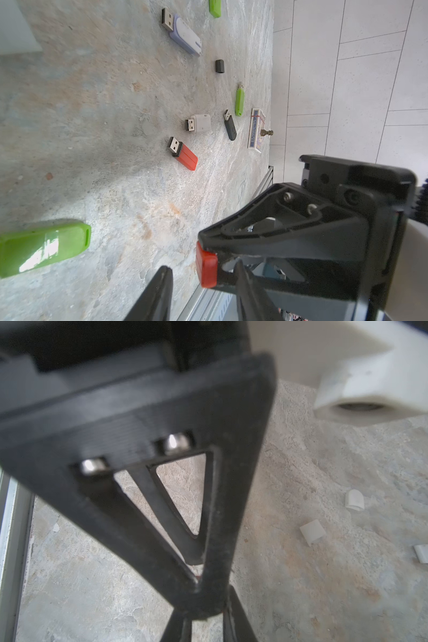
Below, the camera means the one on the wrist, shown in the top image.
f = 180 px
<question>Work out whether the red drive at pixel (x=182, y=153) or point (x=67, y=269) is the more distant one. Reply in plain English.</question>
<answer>Farther: the red drive at pixel (x=182, y=153)</answer>
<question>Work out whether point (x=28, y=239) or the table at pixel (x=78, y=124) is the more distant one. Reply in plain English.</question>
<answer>Farther: the table at pixel (x=78, y=124)</answer>
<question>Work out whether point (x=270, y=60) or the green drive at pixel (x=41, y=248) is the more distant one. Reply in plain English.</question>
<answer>Farther: point (x=270, y=60)</answer>
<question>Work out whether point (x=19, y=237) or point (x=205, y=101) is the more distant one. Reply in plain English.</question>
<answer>Farther: point (x=205, y=101)</answer>
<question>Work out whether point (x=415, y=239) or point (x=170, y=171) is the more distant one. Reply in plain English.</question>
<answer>Farther: point (x=170, y=171)</answer>
